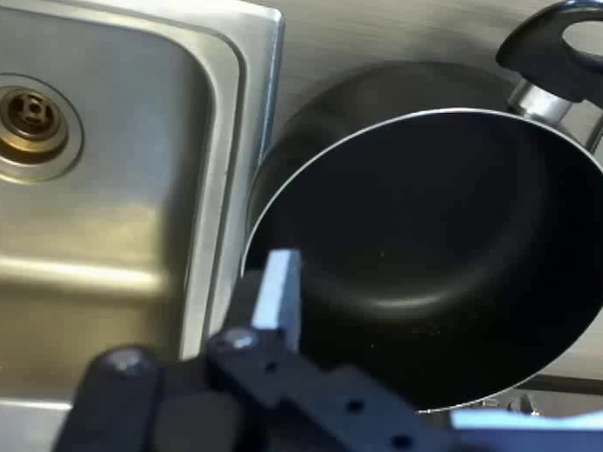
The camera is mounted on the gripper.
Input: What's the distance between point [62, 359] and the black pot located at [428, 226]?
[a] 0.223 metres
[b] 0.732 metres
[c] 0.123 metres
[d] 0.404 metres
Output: d
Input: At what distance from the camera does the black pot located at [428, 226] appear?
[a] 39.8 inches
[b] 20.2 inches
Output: b
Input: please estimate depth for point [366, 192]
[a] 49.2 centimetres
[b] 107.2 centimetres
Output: a
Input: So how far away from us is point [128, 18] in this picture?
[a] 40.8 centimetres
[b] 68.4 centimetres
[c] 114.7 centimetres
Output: a
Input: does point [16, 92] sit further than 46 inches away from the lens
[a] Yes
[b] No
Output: b
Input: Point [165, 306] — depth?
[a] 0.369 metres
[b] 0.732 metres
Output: b
